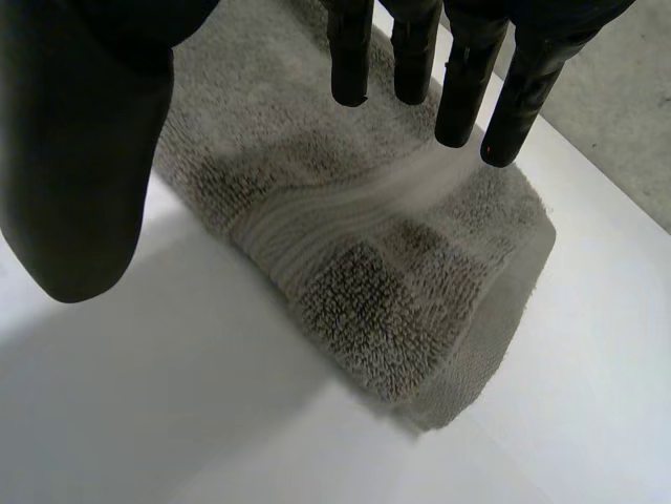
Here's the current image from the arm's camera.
Query: Let me know the depth of point column 600, row 190. (Unit: inches)
Result: 19.9 inches, roughly.
Query: How much distance lies between point column 637, row 117 and point column 600, row 190, point to point? (Unit: inches)
Result: About 5.1 inches.
Query: distance point column 609, row 189 and point column 632, row 131
(Unit: inches)
Result: About 3.6 inches apart.
Query: Quick one: depth of point column 613, row 158? (Unit: inches)
Result: Maybe 22.5 inches.
